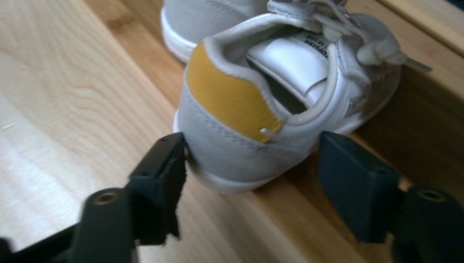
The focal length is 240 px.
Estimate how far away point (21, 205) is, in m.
0.123
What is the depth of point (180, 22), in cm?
14.0
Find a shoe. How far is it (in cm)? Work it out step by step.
Location: (292, 77)
Opposite edges: (243, 23), (316, 143)
Apparent span = sqrt((316 - 243)**2 + (143 - 23)**2) = 140 px
Real span ~ 5.7 cm
Depth = focal length * real span / apparent span = 240 * 5.7 / 140 = 9.8 cm
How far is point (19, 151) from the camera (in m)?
0.135
